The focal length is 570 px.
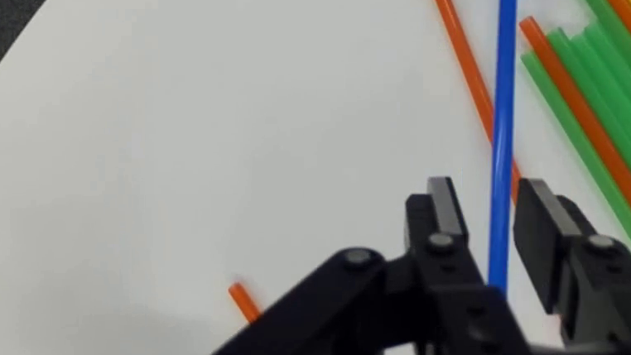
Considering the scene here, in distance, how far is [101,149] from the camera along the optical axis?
0.392 m

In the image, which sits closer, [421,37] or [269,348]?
[269,348]

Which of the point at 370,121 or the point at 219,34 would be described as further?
the point at 219,34

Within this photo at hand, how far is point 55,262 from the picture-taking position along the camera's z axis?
1.325 feet

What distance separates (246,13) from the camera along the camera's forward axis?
1.138 ft

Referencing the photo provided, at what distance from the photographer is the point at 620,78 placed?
246mm

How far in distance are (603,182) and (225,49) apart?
22.9 centimetres

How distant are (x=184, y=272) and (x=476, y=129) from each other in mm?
196

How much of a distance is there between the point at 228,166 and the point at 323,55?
8.8 centimetres

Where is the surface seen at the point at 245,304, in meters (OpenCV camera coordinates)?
(-0.039, 0.072, 0.334)

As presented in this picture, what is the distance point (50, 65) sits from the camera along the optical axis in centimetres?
41.7

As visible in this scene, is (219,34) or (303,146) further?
(219,34)

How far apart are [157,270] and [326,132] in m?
0.140

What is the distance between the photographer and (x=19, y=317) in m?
0.415

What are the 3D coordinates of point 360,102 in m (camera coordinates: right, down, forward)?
(0.025, -0.042, 0.311)

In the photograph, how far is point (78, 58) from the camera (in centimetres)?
40.6

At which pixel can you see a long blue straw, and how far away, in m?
(507, 16), 0.273 m

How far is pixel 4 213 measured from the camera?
16.84 inches
